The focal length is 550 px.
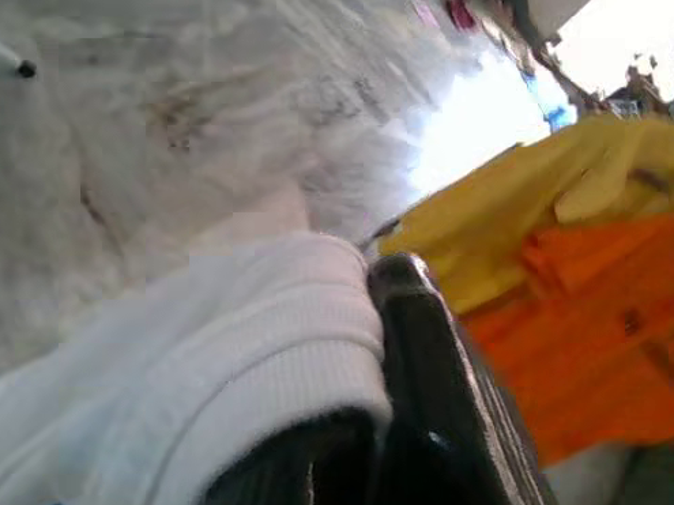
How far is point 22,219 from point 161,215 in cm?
24.1

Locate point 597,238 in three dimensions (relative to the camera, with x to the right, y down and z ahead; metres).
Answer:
(0.284, -0.014, 0.613)

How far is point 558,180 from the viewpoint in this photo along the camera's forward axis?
635 mm

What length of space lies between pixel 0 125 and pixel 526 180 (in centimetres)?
86.3

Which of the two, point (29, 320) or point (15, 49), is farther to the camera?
point (15, 49)

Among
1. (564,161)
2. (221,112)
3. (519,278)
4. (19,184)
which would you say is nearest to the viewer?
(564,161)

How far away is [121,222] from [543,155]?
72.1 centimetres

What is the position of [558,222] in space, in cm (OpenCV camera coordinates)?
(25.8, -3.4, 65.4)

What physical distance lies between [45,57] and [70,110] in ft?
0.42

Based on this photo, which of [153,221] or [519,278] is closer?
[519,278]

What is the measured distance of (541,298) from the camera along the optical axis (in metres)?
0.67

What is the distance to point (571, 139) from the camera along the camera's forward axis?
0.63 m

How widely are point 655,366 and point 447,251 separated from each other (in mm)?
300

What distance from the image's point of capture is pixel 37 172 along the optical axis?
943mm

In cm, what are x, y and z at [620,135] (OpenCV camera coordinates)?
(30.8, -12.7, 61.6)

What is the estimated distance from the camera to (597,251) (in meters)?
0.60

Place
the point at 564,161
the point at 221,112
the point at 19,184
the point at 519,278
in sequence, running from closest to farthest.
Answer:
1. the point at 564,161
2. the point at 519,278
3. the point at 19,184
4. the point at 221,112

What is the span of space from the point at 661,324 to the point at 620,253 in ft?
0.43

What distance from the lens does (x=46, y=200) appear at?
3.054 feet

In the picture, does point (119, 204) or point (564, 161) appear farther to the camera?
point (119, 204)

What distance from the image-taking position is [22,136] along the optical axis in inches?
37.76

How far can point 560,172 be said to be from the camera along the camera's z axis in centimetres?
63.1

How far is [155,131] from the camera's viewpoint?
115.2cm
